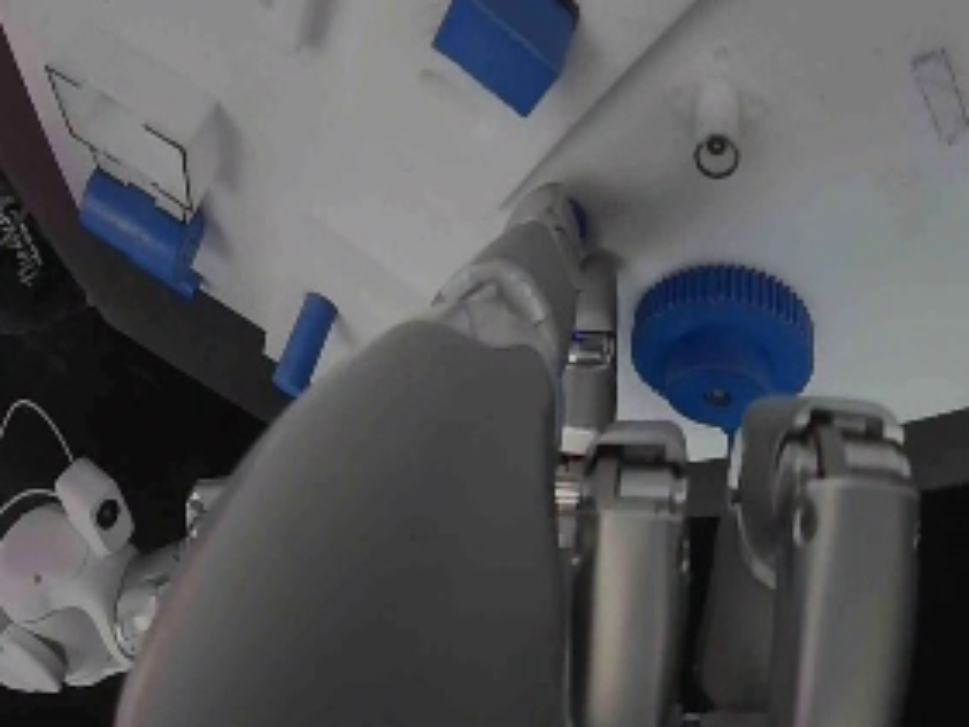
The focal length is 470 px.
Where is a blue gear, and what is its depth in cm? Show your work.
Pixel: (705, 342)
Edges: (722, 267), (722, 428)
Span in pixels = 428 - 267 = 161 px
Real span ~ 4.6 cm
Depth = focal length * real span / span in pixels = 470 * 4.6 / 161 = 13.4 cm
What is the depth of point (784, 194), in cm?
9.3
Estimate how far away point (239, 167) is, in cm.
17.3
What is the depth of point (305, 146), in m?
0.15
